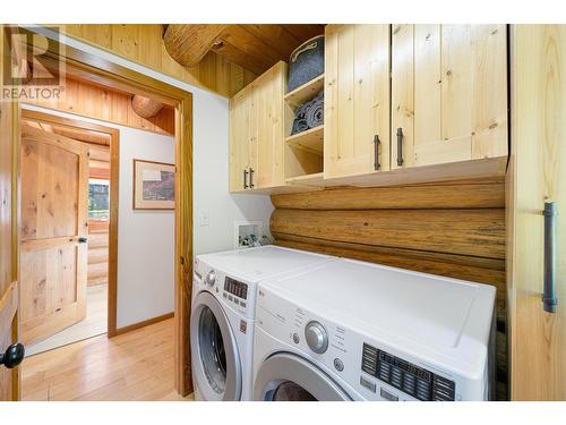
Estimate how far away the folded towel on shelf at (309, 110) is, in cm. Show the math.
Endpoints: (322, 91), (290, 135)
True size ≈ 30.8 cm
Size in pixels = √((322 - 290)² + (135 - 91)²) = 54 px
Focal length ≈ 240 px
Distance from the camera = focal length · true size / size in pixels = 240 · 30.8 / 54 = 136.9 cm
